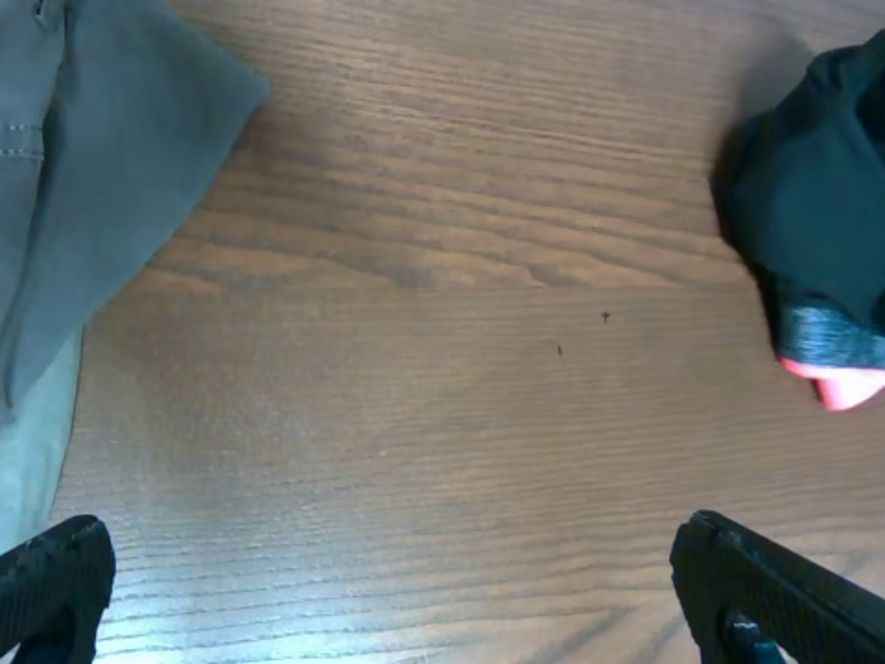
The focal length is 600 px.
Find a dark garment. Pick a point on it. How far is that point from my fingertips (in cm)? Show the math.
Where the fingertips would meet: pixel (389, 544), depth: about 9.5 cm
Dark garment: pixel (847, 183), depth: about 34.8 cm
Forward = object depth - fingertip depth = 34.8 - 9.5 = 25.3 cm
Right of the fingertips: about 26.6 cm
Down from the fingertips: about -12.1 cm
Distance = sqrt(forward^2 + right^2 + down^2) = sqrt(25.3^2 + 26.6^2 + (-12.1)^2) = 38.7 cm
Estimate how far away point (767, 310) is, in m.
0.395
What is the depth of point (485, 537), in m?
0.308
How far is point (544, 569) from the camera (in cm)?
31.7
